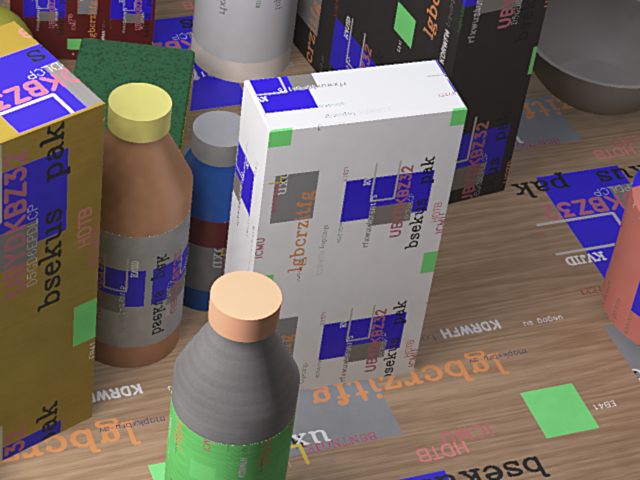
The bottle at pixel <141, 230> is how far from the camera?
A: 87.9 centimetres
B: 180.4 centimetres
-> A
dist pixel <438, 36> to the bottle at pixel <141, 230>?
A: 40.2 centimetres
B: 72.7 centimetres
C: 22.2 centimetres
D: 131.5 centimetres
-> C
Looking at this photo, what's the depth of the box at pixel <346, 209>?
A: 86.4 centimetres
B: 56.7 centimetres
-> A
